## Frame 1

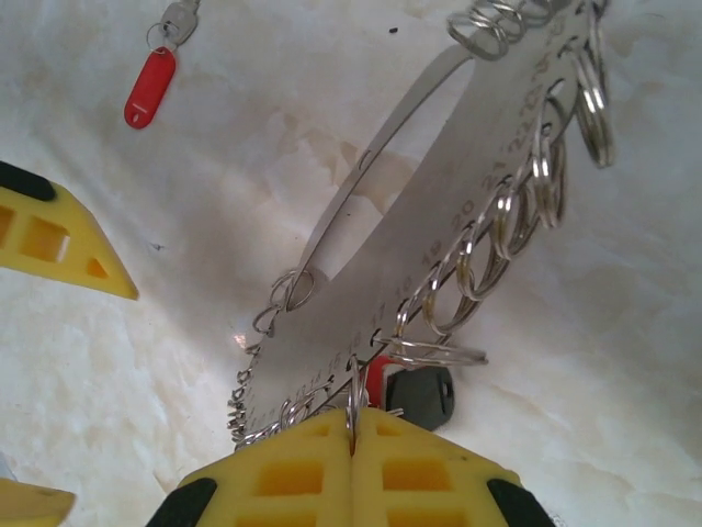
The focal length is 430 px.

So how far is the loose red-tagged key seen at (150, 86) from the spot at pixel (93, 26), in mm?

74

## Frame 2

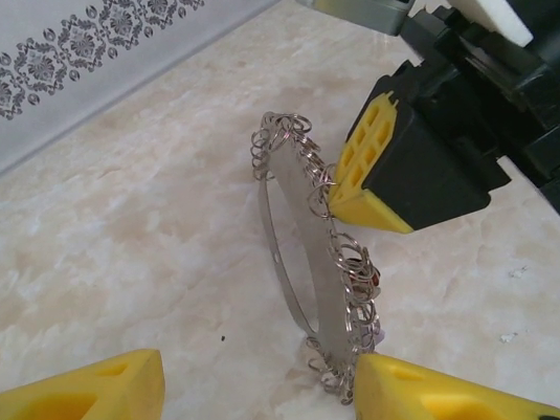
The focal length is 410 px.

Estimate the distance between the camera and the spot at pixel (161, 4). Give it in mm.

566

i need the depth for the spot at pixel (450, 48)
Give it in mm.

170

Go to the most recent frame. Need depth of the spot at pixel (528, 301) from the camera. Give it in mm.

289

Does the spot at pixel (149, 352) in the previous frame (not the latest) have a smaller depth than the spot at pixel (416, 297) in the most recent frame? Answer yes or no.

yes

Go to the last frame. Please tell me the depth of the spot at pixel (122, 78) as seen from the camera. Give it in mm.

572

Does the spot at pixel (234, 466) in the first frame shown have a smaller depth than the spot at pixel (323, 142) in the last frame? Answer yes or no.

yes

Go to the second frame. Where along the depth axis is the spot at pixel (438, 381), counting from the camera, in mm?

76

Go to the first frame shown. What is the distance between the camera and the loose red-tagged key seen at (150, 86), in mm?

247

